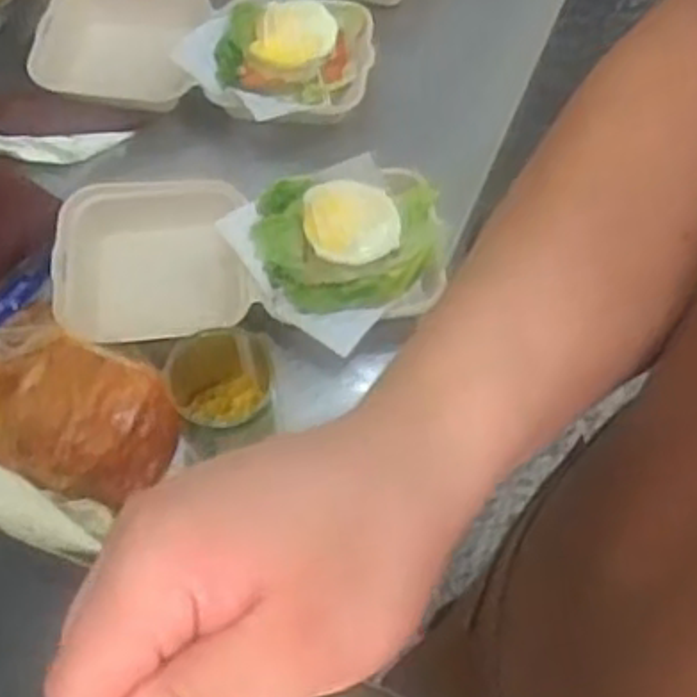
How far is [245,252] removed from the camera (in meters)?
0.818

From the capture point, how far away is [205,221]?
86.5 cm

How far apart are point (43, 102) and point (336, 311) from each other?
360mm

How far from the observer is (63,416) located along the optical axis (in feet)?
2.395

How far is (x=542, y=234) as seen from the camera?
35.5 centimetres

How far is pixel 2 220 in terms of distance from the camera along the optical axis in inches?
33.96

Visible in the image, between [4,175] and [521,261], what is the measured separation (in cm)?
65.4

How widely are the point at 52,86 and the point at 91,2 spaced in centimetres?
15.3

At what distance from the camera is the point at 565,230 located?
356mm

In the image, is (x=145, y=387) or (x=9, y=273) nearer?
(x=145, y=387)

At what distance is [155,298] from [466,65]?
1.425ft

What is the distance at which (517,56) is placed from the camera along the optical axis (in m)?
1.072

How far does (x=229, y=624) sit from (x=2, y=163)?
706mm

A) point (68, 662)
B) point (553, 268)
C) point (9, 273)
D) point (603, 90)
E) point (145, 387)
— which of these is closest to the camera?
point (68, 662)

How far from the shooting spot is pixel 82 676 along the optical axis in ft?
0.893

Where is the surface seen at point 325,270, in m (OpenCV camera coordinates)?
(-0.018, -0.061, 0.801)

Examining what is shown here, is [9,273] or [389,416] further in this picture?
[9,273]

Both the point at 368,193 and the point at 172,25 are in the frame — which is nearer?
the point at 368,193

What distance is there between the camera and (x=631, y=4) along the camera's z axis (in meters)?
2.171

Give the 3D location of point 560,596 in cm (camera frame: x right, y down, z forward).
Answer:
(7.6, 8.9, 38.0)

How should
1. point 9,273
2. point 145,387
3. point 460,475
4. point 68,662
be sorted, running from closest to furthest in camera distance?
point 68,662 → point 460,475 → point 145,387 → point 9,273

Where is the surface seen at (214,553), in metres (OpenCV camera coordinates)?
(-0.035, 0.054, 0.275)

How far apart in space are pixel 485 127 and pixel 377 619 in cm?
84.8
